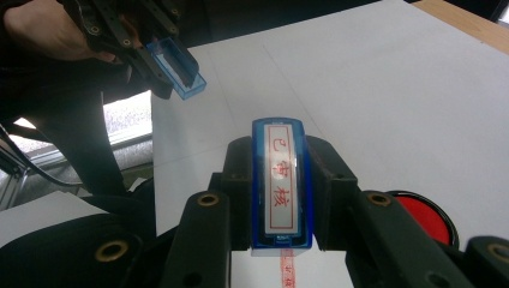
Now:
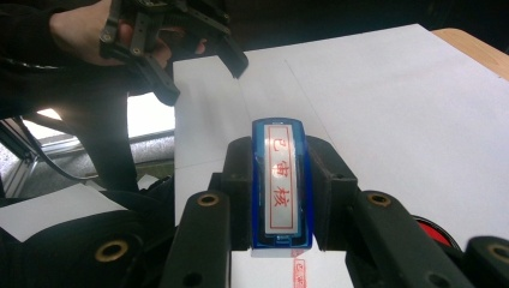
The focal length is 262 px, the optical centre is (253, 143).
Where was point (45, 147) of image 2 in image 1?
[34, 159]
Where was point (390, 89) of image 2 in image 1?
[372, 65]
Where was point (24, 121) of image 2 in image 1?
[10, 136]
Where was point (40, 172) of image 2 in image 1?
[31, 185]
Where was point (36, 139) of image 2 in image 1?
[24, 153]
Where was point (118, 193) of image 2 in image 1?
[100, 198]
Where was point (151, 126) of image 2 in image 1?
[141, 129]
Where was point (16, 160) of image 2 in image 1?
[5, 176]
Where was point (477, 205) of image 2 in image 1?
[466, 174]
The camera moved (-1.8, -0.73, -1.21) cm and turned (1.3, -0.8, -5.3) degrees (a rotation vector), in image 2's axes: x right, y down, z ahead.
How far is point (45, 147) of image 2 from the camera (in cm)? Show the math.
In image 1: (34, 159)
Lens distortion: small
Without the rotation = (34, 159) rotated by (-1.3, 0.8, 5.3) degrees = (39, 145)
Parallax in x = 39 - 45 = -6 px, too small to triangulate
Estimated depth ≈ 133.0 cm
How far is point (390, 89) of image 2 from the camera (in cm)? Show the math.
In image 1: (372, 65)
Lens distortion: small
Without the rotation = (372, 65) rotated by (-1.3, 0.8, 5.3) degrees = (382, 82)
Parallax in x = 382 - 390 = -8 px, too small to triangulate
Estimated depth ≈ 39.3 cm
